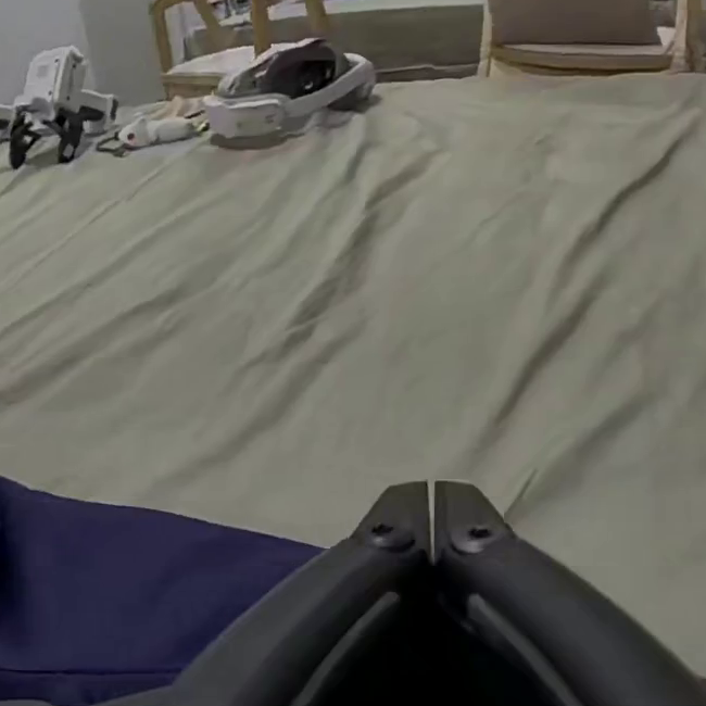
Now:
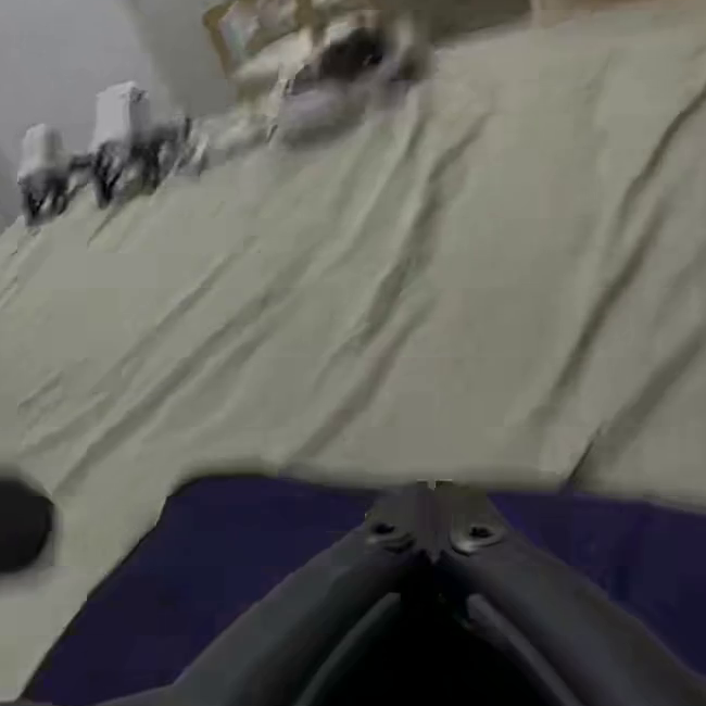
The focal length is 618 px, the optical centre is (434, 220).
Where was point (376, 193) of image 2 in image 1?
[310, 207]
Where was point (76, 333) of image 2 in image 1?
out of view
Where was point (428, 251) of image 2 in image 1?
[361, 271]
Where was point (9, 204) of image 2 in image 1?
out of view
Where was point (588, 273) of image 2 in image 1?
[527, 318]
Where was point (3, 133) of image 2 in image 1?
out of view
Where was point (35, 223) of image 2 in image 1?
out of view
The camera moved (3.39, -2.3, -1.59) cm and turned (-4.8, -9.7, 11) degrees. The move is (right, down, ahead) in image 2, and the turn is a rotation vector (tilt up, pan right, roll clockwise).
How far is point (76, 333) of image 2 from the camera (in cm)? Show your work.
In image 1: out of view, so can't triangulate
Depth ~ 61.4 cm
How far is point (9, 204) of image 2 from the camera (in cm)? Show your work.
In image 1: out of view, so can't triangulate
Depth ~ 210.2 cm
